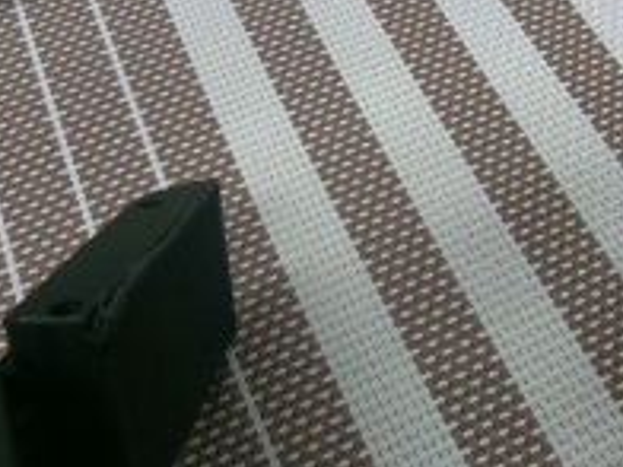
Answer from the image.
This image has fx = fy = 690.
**Question:** How far off is point (49,77) from whoever took this picture?
A: 13 cm
B: 6 cm
**Answer:** A

**Question:** How far off is the placemat seen at (430,109) from whoever took this picture?
A: 22 cm
B: 12 cm
**Answer:** B

**Question:** How far off is point (313,93) from whoever took this picture?
A: 12 cm
B: 25 cm
**Answer:** A

